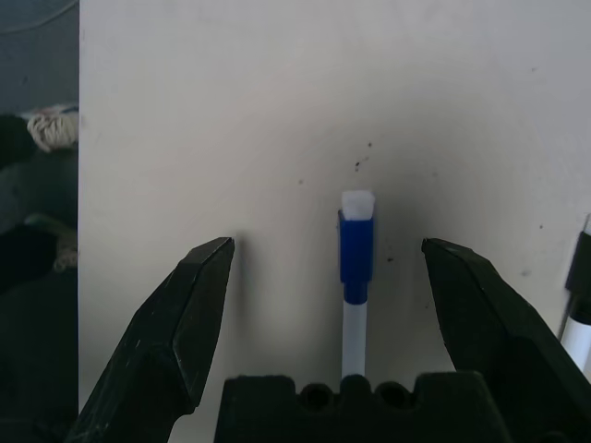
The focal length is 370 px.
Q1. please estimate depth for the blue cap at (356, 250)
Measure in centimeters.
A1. Depth: 12.9 centimeters.

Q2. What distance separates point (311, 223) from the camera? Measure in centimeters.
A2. Its depth is about 12.7 centimeters.

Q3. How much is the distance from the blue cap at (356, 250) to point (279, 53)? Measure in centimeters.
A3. 7.0 centimeters

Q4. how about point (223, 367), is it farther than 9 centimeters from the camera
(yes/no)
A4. yes

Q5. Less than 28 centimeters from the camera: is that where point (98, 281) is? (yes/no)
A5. yes

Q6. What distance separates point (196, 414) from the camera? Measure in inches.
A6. Close to 6.2 inches.

